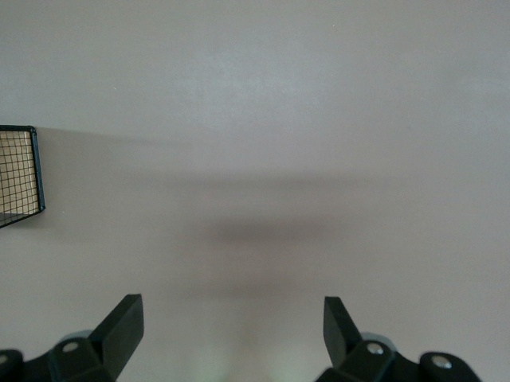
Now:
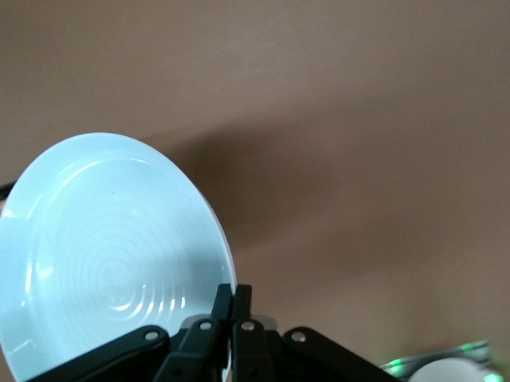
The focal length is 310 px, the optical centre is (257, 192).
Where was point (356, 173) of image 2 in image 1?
[213, 217]
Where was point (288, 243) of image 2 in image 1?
[144, 257]
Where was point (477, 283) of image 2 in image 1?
[287, 339]
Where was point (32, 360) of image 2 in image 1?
out of view
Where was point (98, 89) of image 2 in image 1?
[25, 77]
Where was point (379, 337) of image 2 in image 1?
[199, 365]
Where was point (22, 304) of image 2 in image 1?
out of view
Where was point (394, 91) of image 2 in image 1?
[256, 166]
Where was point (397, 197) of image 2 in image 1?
[240, 248]
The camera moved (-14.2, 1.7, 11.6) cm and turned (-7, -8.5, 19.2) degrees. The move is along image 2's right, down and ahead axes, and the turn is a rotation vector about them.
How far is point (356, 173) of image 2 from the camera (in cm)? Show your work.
Same point in image 1: (213, 217)
Lens distortion: small
Corrected for the turn = (213, 217) rotated by (7, 8.5, -19.2) degrees = (263, 185)
Shift in x = 263 - 356 = -93 px
Pixels from centre = 263 - 257 = 6 px
Depth = (focal length * move right - pixels from centre * move ahead) / shift = (310 * (-14.2) - 6 * 11.6) / (-93) = (-4402 - 69.6) / (-93) = -4471.6 / (-93) = 48.1 cm
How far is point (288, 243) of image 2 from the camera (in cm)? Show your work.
Same point in image 1: (144, 257)
Lens distortion: small
Corrected for the turn = (144, 257) rotated by (7, 8.5, -19.2) degrees = (215, 241)
Shift in x = 215 - 288 = -73 px
Pixels from centre = 215 - 257 = -42 px
Depth = (focal length * move right - pixels from centre * move ahead) / shift = (310 * (-14.2) - (-42) * 11.6) / (-73) = (-4402 - (-487.2)) / (-73) = -3914.8 / (-73) = 53.6 cm
